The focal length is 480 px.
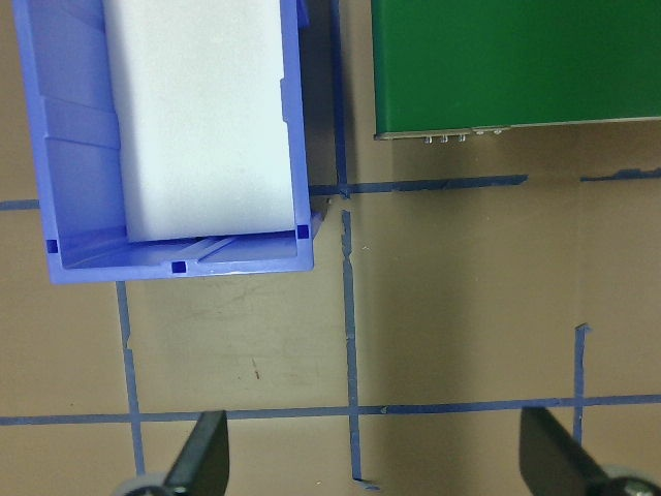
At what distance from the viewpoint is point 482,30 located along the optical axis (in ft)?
1.29

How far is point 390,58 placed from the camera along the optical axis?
0.40 meters

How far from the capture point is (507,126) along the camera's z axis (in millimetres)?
402

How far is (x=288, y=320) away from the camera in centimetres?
50.7

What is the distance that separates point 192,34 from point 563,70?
1.064 feet

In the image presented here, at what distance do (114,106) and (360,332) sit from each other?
0.33 metres

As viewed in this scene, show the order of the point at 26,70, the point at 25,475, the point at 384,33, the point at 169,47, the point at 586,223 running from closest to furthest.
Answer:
the point at 26,70 < the point at 384,33 < the point at 169,47 < the point at 586,223 < the point at 25,475

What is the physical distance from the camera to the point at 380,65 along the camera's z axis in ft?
1.32

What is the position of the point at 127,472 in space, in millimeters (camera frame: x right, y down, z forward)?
(-235, 254, 541)

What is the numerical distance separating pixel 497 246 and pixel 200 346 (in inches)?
12.96

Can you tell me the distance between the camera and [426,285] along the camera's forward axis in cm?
49.5

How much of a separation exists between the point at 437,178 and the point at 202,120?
233 millimetres

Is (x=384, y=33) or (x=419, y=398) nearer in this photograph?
(x=384, y=33)

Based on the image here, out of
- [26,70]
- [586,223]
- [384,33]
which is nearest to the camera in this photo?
[26,70]

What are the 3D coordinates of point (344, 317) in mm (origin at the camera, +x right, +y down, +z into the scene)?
(10, 73, 504)

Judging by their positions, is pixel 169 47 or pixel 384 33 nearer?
pixel 384 33

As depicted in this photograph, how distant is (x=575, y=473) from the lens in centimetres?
10.8

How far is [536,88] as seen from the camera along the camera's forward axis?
0.40 m

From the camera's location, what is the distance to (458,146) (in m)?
0.47

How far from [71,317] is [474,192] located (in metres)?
0.45

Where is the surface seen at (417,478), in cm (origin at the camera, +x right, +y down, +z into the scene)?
(9.2, 25.4, 52.7)

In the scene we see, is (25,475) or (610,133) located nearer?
(610,133)

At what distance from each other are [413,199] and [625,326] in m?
0.26
